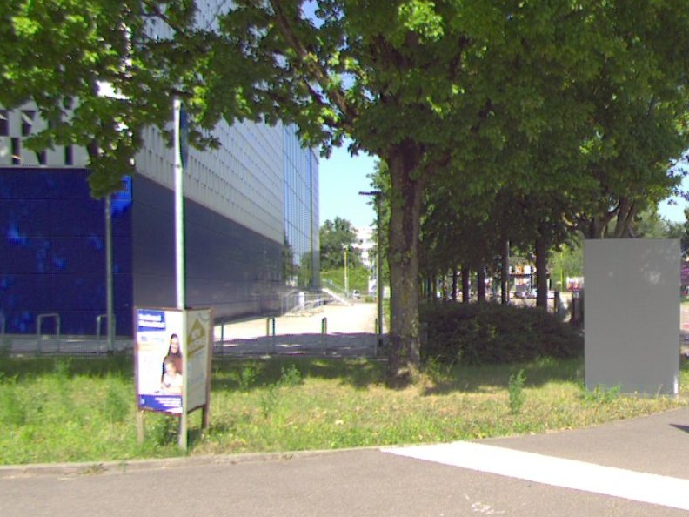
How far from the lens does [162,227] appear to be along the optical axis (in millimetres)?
30480

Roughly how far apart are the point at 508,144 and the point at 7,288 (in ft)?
56.4

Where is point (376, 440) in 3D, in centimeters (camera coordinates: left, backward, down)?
(-32, -847, 172)

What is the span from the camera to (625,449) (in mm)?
7946

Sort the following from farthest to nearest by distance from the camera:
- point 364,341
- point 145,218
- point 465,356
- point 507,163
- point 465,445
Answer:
point 145,218
point 364,341
point 465,356
point 507,163
point 465,445

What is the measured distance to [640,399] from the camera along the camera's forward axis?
452 inches

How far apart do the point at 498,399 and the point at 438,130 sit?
3774 mm

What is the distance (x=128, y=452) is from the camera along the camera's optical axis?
296 inches

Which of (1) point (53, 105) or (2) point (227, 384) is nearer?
(1) point (53, 105)

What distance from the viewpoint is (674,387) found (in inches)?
471

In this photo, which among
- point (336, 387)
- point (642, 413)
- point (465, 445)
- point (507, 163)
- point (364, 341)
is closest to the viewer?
point (465, 445)

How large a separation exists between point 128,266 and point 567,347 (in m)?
13.5

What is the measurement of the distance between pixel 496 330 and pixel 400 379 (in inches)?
208

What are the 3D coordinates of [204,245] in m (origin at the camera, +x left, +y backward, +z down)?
(5.62, -37.57, -0.47)

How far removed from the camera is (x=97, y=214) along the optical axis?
2667cm

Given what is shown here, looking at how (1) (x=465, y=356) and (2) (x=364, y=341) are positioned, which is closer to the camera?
(1) (x=465, y=356)

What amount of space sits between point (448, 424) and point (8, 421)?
16.0 feet

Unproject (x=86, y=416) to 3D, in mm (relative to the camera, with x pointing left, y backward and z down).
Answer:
(2804, -10174, 1705)

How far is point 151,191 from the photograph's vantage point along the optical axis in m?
29.2

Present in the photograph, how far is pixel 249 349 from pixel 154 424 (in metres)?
12.7

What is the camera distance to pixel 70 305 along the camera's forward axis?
1051 inches

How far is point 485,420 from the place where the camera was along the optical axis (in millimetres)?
9781
